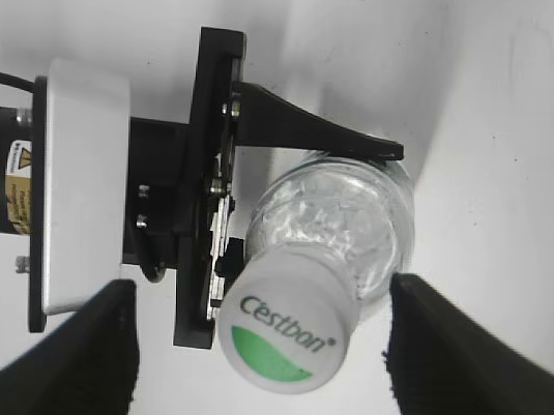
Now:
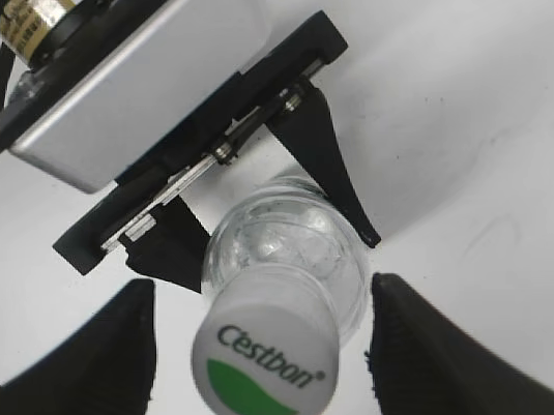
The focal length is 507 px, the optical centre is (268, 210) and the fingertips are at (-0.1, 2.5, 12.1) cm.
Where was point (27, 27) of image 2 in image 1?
[19, 199]
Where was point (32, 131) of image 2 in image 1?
[44, 286]
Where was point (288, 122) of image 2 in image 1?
[241, 127]
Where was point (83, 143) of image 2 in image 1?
[81, 268]
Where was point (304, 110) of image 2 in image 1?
[246, 106]
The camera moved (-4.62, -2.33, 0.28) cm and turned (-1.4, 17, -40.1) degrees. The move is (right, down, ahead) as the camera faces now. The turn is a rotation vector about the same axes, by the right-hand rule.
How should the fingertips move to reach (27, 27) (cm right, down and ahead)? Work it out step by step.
In image 1: (19, 199)
Lens distortion: small
Corrected for the turn = (19, 199) rotated by (1.4, -17, 40.1) degrees = (-103, -66)
Parallax in x = -103 - 27 = -130 px
Pixels from centre = -103 - 268 = -371 px
Depth = (focal length * move right - pixels from centre * move ahead) / parallax = (507 * (-4.62) - (-371) * 0.28) / (-130) = (-2342.34 - (-103.88)) / (-130) = -2238.46 / (-130) = 17.2 cm
Right of the camera = (x - centre x) * depth / focal length = (27 - 268) * 17.2 / 507 = -8.2 cm
Down from the camera = (y - centre y) * depth / focal length = (27 - 210) * 17.2 / 507 = -6.2 cm
Offset = (right, down, depth) - fingertips = (-8.2, -6.2, 17.2) - (-0.1, 2.5, 12.1) = (-8.1, -8.7, 5.1) cm
Between the fingers? no
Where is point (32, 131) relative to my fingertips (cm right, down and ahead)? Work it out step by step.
In image 1: (44, 286)
Lens distortion: small
Corrected for the turn = (44, 286) rotated by (1.4, -17, 40.1) degrees = (-148, 35)
Parallax in x = -148 - 32 = -180 px
Pixels from centre = -148 - 268 = -416 px
Depth = (focal length * move right - pixels from centre * move ahead) / parallax = (507 * (-4.62) - (-416) * 0.28) / (-180) = (-2342.34 - (-116.48)) / (-180) = -2225.86 / (-180) = 12.4 cm
Right of the camera = (x - centre x) * depth / focal length = (32 - 268) * 12.4 / 507 = -5.8 cm
Down from the camera = (y - centre y) * depth / focal length = (131 - 210) * 12.4 / 507 = -1.9 cm
Offset = (right, down, depth) - fingertips = (-5.8, -1.9, 12.4) - (-0.1, 2.5, 12.1) = (-5.7, -4.4, 0.3) cm
Between the fingers? no
